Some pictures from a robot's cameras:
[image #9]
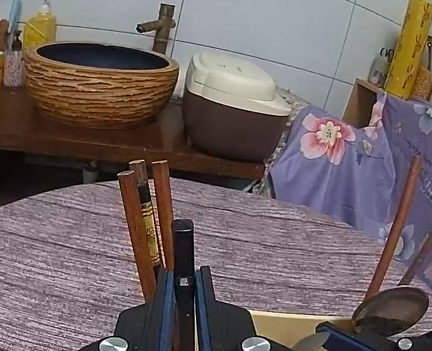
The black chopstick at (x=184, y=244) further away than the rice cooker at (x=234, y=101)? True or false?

False

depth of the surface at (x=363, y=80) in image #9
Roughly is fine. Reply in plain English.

1.26 m from the camera.

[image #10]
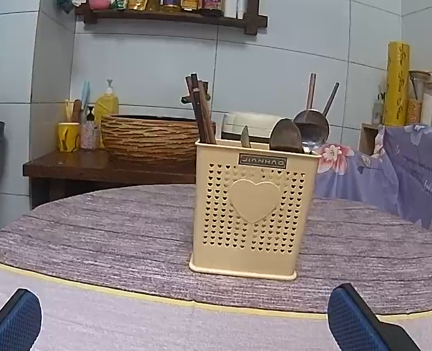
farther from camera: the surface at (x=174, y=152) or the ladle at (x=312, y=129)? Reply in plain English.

The surface at (x=174, y=152) is farther.

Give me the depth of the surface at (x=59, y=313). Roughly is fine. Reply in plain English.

Approximately 0.29 m.

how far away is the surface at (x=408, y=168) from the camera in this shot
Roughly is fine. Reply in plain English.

Estimated at 1.16 m.

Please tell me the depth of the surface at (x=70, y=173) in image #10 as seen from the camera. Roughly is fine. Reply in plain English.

Its depth is about 0.97 m.

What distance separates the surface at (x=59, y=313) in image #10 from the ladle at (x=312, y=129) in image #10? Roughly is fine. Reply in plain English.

0.34 m or so.

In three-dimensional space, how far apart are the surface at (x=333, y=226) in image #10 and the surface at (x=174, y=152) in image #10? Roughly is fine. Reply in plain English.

Around 0.56 m.

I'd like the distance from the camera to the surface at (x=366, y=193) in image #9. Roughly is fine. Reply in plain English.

Roughly 0.85 m.

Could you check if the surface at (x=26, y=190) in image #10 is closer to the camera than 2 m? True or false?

True

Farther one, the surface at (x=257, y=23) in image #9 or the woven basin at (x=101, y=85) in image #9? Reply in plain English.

I'd go with the surface at (x=257, y=23) in image #9.

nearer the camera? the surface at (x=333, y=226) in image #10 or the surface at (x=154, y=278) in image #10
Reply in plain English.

It's the surface at (x=154, y=278) in image #10.

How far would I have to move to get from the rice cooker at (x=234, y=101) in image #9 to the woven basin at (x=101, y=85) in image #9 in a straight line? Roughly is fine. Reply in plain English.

About 0.27 m.

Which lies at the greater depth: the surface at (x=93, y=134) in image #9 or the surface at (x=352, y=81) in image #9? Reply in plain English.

That would be the surface at (x=352, y=81) in image #9.

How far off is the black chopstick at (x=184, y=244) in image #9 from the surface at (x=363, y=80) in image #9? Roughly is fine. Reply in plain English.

approx 1.34 m

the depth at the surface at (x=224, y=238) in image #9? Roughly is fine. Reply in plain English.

I'd say 0.51 m.

